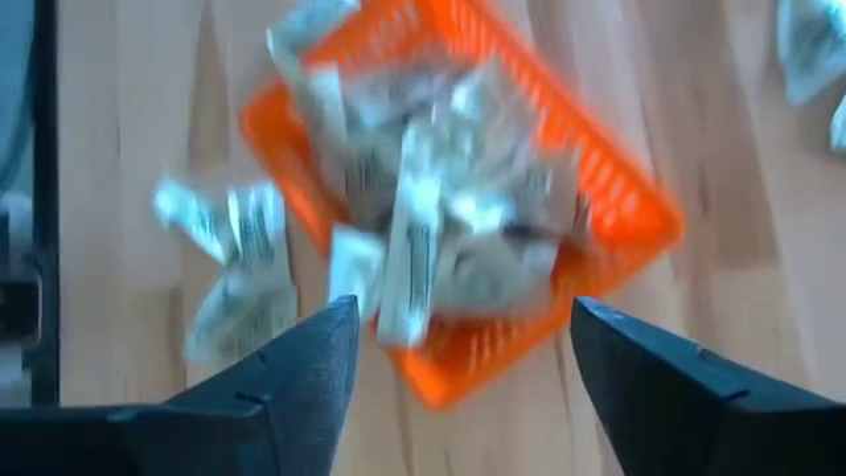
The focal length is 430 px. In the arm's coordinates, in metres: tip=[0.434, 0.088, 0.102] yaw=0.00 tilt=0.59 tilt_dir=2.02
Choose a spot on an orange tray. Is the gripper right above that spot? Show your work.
Orange tray: at (471, 349)
Where the gripper would land: (503, 312)
Gap right in the picture ≈ -0.015 m
Gap up in the picture ≈ -0.016 m
Picture right, in the arm's axes = (cos(yaw), sin(yaw)) = (cos(0.00), sin(0.00)) = (1.000, 0.000)
Picture up, in the arm's axes = (-sin(yaw), cos(yaw)) = (0.000, 1.000)
Move = gap right × picture right + gap up × picture up = -0.015 × (1.000, 0.000) + (-0.016) × (0.000, 1.000) = (-0.015, -0.016) m
Goal = tip + move = (0.434, 0.088) + (-0.015, -0.016) = (0.419, 0.072) m
Distance to move = √((-0.015)² + (-0.016)²) = 0.022 m
Lined up (within 0.02 m)? 0.022 ≥ 0.02, so no
